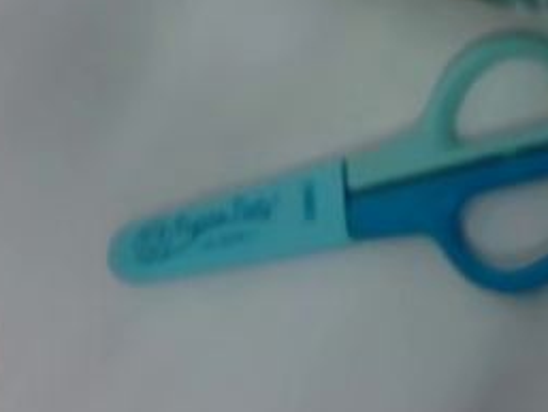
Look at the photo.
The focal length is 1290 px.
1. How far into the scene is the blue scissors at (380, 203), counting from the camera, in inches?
roughly 10.4 in
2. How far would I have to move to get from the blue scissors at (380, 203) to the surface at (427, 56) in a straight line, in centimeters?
roughly 3.4 cm
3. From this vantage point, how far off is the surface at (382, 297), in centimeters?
roughly 26.6 cm
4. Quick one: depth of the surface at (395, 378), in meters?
roughly 0.260 m
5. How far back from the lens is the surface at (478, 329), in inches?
roughly 9.9 in
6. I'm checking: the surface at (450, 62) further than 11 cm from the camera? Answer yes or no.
yes
